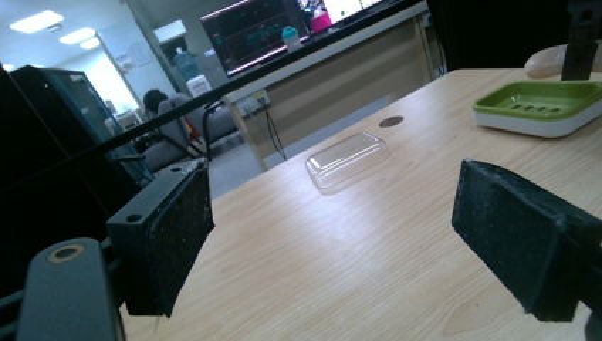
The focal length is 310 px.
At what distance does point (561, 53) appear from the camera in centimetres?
34.1

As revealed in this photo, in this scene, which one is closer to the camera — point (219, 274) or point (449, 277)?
point (449, 277)

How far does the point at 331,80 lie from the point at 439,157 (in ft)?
3.744

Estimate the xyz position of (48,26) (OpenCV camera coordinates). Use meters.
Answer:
(-2.968, -1.700, 3.601)

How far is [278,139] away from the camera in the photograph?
60.63 inches

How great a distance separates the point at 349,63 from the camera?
149.2 cm

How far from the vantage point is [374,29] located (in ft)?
4.589

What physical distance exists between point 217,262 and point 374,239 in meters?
0.231

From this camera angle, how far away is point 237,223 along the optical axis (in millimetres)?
523

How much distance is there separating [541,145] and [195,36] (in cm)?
430.7

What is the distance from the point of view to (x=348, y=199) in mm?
444

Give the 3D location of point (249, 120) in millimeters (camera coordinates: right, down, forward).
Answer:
(-247, -241, 1467)

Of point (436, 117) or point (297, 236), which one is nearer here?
point (297, 236)

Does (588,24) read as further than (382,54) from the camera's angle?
No

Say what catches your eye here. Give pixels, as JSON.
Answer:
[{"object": "dish", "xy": [545, 107]}, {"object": "clear plastic lid", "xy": [348, 161]}]

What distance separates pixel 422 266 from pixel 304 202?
0.229 m

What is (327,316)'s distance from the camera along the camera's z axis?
28.9cm

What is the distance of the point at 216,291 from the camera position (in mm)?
387
